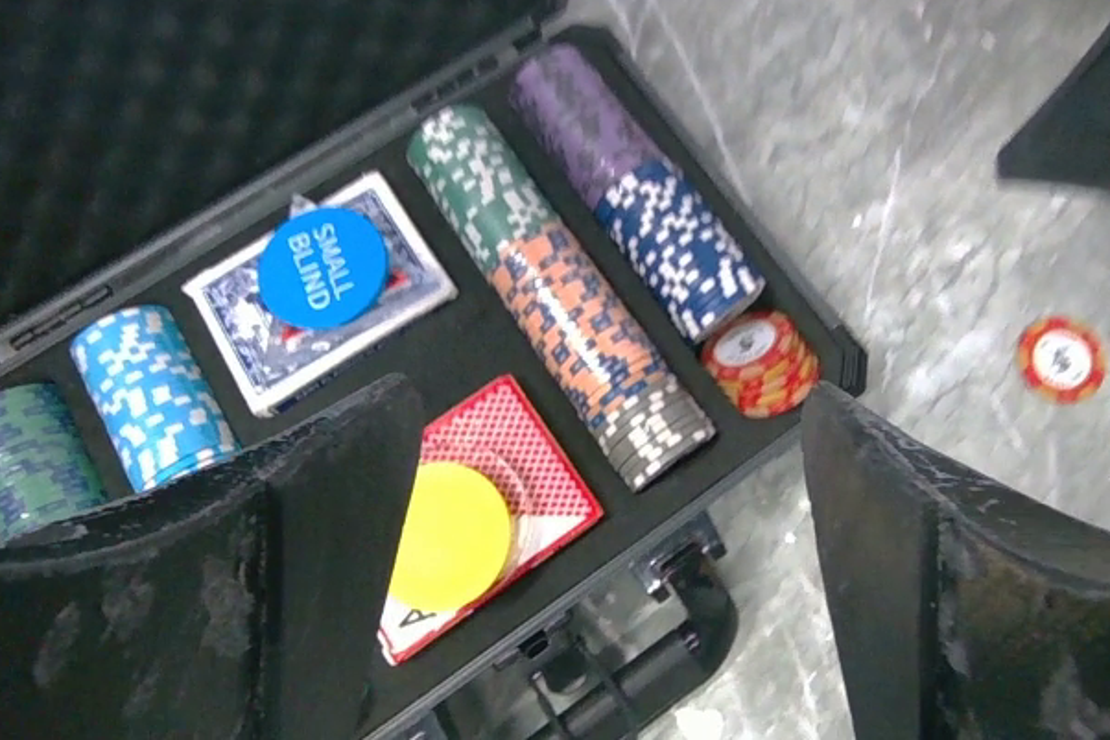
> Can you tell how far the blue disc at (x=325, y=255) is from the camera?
approx. 306 millimetres
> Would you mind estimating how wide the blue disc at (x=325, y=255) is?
approx. 50 millimetres
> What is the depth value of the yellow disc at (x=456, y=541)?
approx. 274 millimetres
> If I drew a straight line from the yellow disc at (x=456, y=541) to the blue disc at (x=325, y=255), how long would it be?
approx. 120 millimetres
